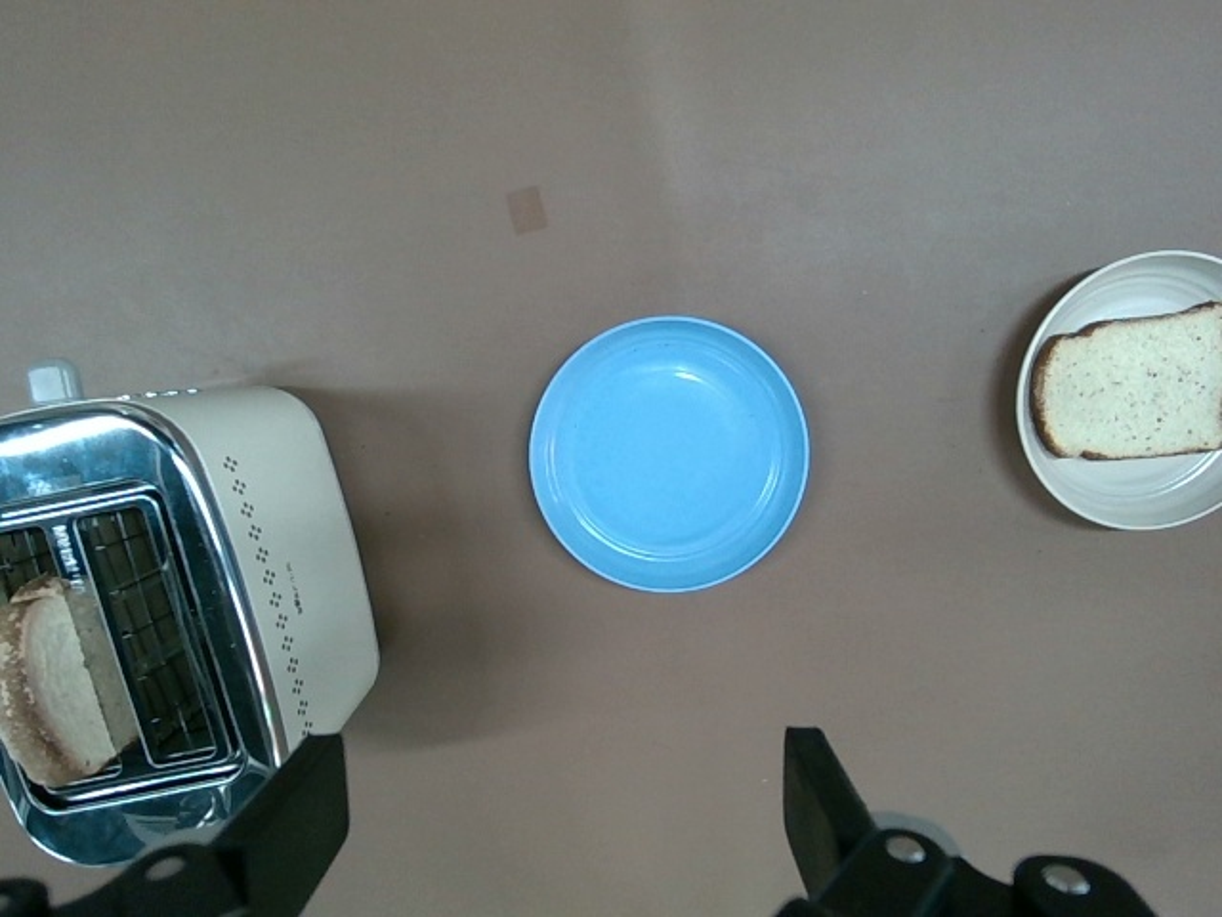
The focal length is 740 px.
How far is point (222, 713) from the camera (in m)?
0.387
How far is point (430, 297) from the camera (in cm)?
53.2
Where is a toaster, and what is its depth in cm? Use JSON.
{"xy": [188, 505], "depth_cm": 36.9}
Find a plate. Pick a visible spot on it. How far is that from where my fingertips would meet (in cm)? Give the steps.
Where the fingertips would meet: pixel (570, 746), depth ~ 16.4 cm
Plate: pixel (669, 434), depth ~ 54.1 cm
Ahead = object depth - fingertip depth = 54.1 - 16.4 = 37.7 cm
Right of the fingertips ~ 4.8 cm
Down from the fingertips ~ -8.5 cm
Total distance = sqrt(ahead**2 + right**2 + down**2) = sqrt(37.7**2 + 4.8**2 + (-8.5)**2) = 38.9 cm
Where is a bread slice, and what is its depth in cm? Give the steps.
Location: (1127, 386)
Opposite edges: (1123, 319), (1134, 458)
Size in the image = sqrt((1134 - 1123)**2 + (458 - 319)**2) = 139 px
Actual size ~ 10.1 cm
Depth = focal length * actual size / size in the image = 740 * 10.1 / 139 = 53.8 cm
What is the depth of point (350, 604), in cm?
51.0
